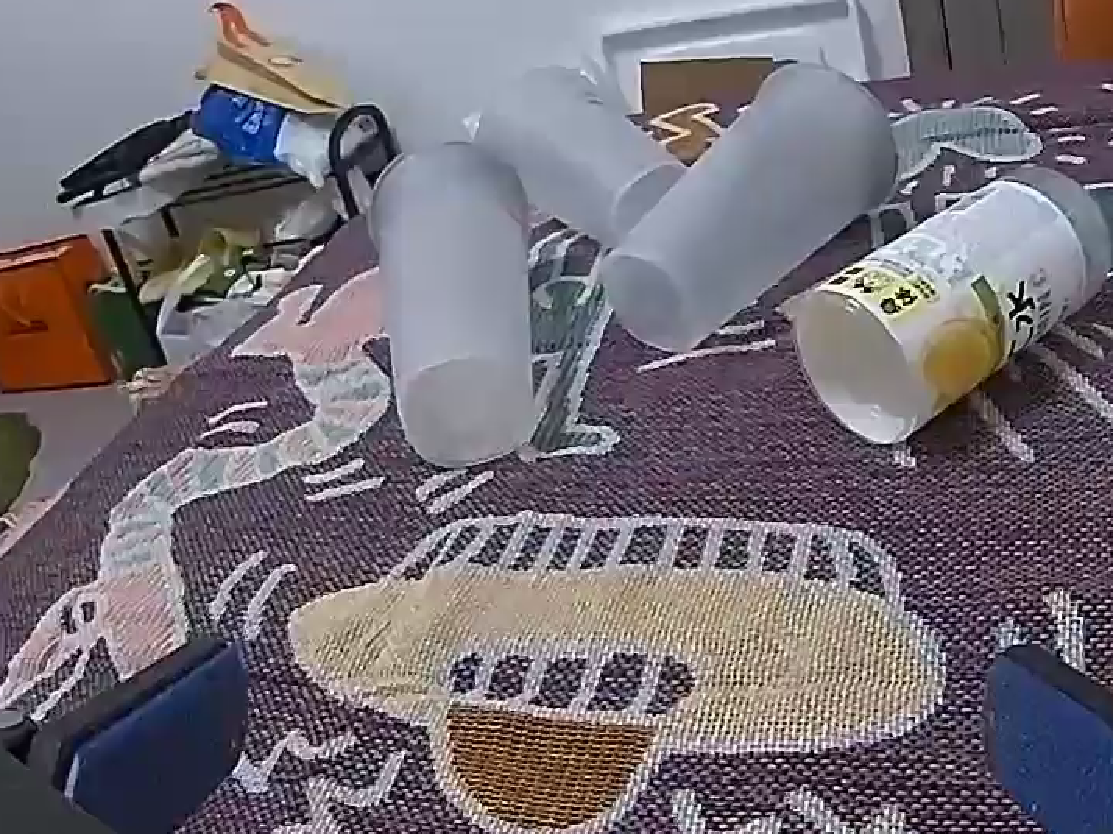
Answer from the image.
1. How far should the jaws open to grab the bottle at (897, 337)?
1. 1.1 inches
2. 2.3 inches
2. 2.3 inches
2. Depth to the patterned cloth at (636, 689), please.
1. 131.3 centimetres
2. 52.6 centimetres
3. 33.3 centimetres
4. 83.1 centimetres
3. 33.3 centimetres
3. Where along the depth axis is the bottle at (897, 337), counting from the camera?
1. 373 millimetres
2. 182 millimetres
1. 373 millimetres
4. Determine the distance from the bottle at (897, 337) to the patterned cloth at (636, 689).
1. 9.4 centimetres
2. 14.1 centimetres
2. 14.1 centimetres
